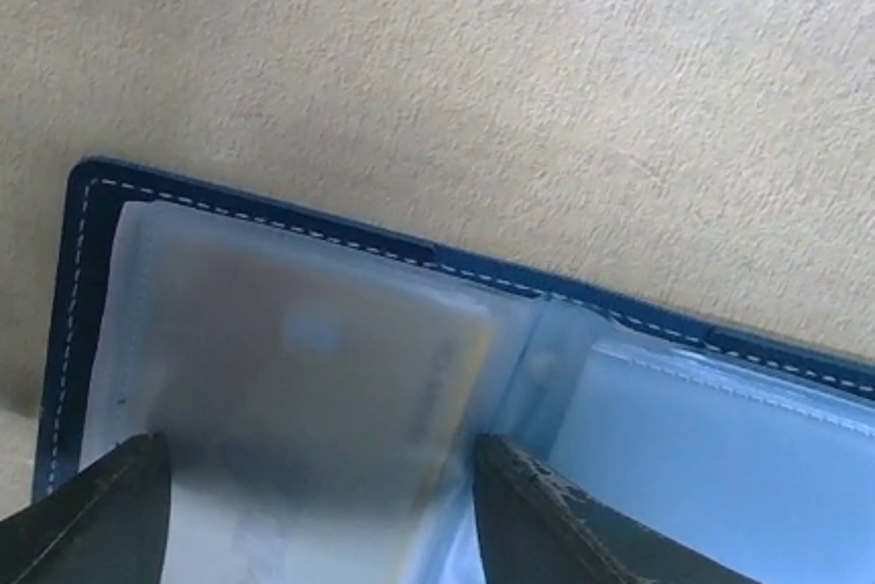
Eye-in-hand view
Is the card holder at (x=320, y=346) displaced by more than 2.5 cm from the gripper's pointing axis? Answer: no
Say the robot moves its gripper 3.2 cm forward in the direction it's pointing. Would the fingertips end up short of where they'd be level with the card holder at (x=320, y=346)? Answer: no
